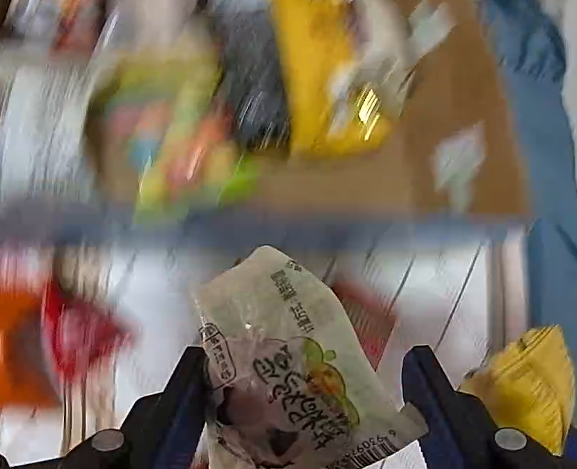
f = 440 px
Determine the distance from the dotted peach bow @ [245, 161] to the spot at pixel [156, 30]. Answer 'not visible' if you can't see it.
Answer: not visible
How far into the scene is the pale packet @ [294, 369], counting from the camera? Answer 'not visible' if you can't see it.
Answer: 96 mm.
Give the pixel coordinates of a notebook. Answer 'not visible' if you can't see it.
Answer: not visible
